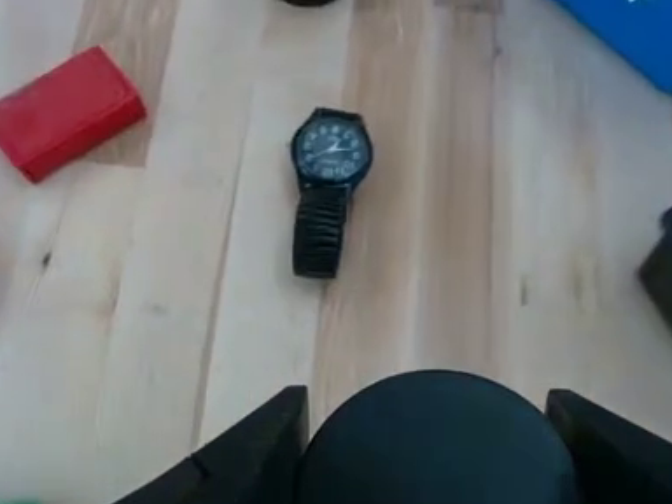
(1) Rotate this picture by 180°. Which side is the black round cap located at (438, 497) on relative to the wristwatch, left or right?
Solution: left
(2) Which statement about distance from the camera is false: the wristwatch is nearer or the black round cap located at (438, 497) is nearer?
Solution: the wristwatch is nearer
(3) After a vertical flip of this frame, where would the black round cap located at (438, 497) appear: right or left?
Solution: right
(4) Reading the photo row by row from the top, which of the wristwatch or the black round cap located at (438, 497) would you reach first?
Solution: the wristwatch
